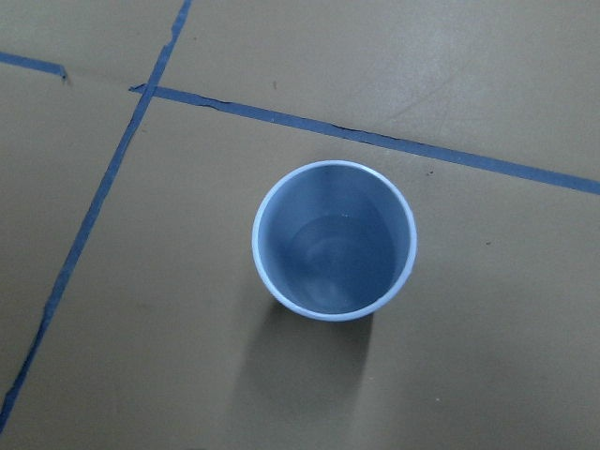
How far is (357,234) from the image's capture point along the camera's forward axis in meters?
0.297

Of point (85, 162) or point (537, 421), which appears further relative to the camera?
point (85, 162)

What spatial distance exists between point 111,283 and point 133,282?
0.68 inches

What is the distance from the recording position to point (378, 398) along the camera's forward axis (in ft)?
0.917

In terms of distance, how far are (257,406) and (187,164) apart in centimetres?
18.7

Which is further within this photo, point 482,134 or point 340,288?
point 482,134

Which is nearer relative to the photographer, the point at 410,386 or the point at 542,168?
the point at 410,386

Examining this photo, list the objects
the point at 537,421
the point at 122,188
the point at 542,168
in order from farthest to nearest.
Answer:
the point at 122,188 > the point at 542,168 > the point at 537,421

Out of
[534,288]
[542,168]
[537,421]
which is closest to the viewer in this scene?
[537,421]

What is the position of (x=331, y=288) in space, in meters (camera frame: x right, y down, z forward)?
(0.021, 0.044, 0.297)

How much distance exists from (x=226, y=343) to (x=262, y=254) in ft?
0.364

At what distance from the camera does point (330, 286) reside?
29.7 cm

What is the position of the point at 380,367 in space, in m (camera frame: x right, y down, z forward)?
(0.052, 0.095, 0.285)

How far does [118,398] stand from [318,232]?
0.581ft

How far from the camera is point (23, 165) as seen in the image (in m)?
0.357

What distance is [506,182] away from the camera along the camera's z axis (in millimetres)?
314

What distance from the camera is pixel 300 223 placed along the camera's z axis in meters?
0.278

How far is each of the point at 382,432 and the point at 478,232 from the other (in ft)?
0.488

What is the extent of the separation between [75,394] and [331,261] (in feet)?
0.653

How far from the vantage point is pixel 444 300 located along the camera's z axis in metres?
0.294

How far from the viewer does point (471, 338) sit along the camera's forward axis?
285 mm

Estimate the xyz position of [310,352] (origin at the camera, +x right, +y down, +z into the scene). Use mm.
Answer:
(6, 87, 292)

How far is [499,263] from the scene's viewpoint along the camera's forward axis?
297 mm
